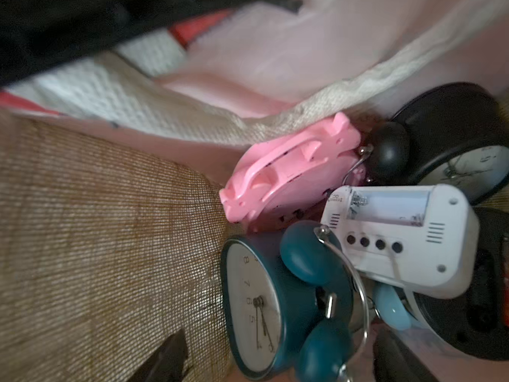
Prompt: how far is the hand from the teal alarm clock near (286, 282) at the finger tips
In cm, please. A rough figure will do. Reply in plain English.
Response: The fingertips are 4 centimeters from the teal alarm clock near (286, 282).

Prompt: Approach-axis distance from fingertips to the black clock near (468, 151), please. In cm, please. A rough figure will do. Reply in plain English.
Response: About 9 centimeters, forward only.

Prompt: The pink plastic clock near (289, 170) — how far ahead of the fingertips along the approach axis? In cm, please. A rough figure will do. Reply in plain English.
Response: 9 centimeters from the fingertips.

Prompt: in gripper frame, up/down to the pink plastic clock near (289, 170)? In cm, please. A rough figure will do. Reply in plain English.
Response: Just 3 centimeters up.

Prompt: What direction, left or right, puts the gripper in line with the black clock near (468, 151)? Reply in plain English.
Response: Right, I think.

